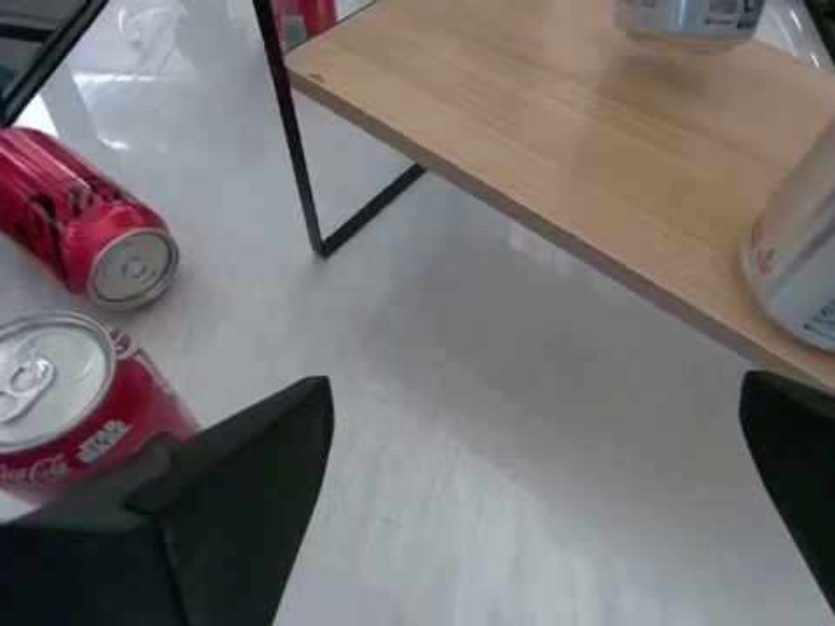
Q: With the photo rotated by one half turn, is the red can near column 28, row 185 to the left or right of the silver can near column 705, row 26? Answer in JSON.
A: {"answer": "right"}
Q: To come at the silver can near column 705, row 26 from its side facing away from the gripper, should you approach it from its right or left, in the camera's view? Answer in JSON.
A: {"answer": "right"}
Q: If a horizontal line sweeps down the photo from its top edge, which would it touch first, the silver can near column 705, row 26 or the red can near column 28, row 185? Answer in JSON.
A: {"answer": "the silver can"}
